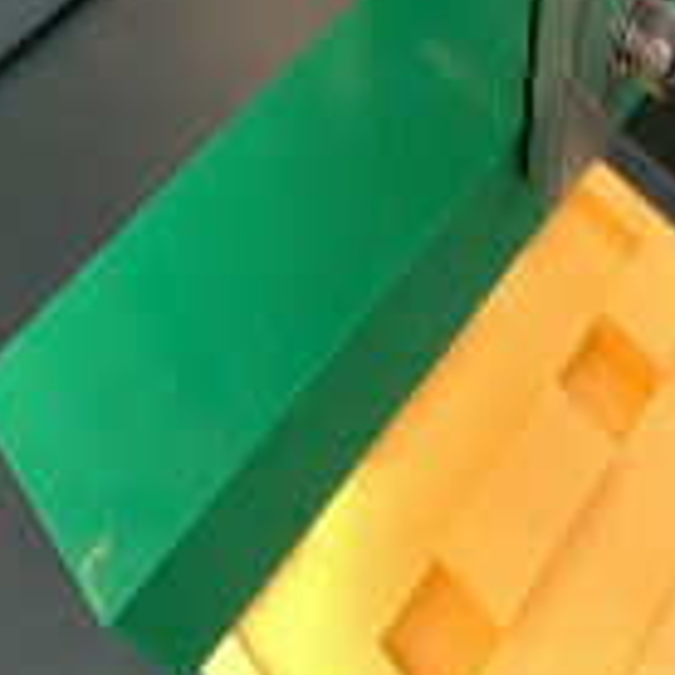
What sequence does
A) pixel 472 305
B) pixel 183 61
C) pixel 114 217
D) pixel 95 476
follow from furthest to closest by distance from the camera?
pixel 183 61, pixel 114 217, pixel 472 305, pixel 95 476

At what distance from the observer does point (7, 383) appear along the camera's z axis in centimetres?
11.7

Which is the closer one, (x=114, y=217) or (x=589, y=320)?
(x=589, y=320)

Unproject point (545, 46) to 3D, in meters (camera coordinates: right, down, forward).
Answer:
(0.030, -0.031, 0.105)

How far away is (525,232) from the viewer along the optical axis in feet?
0.468

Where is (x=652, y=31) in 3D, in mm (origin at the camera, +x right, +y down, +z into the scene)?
(43, -32, 98)

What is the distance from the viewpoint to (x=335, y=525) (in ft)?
1.002

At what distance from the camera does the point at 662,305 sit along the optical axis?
1.016 ft

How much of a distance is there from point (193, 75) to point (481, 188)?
35.1cm

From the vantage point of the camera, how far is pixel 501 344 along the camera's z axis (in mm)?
323

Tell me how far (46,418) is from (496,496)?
20.8cm

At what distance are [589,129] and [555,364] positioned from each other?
8.24 inches

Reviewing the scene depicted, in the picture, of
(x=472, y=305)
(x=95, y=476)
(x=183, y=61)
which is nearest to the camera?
(x=95, y=476)

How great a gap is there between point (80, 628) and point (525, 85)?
0.293 metres

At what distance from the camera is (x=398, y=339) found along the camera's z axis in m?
0.125

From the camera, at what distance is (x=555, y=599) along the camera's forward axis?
0.288 m

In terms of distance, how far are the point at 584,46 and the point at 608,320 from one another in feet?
0.747

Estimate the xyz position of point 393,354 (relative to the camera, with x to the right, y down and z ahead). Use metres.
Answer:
(0.009, 0.002, 0.126)

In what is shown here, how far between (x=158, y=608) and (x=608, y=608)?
0.726ft

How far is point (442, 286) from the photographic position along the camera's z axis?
127mm

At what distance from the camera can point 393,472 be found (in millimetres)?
310

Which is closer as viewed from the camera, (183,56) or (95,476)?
(95,476)

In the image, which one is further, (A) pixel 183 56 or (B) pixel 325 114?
(A) pixel 183 56
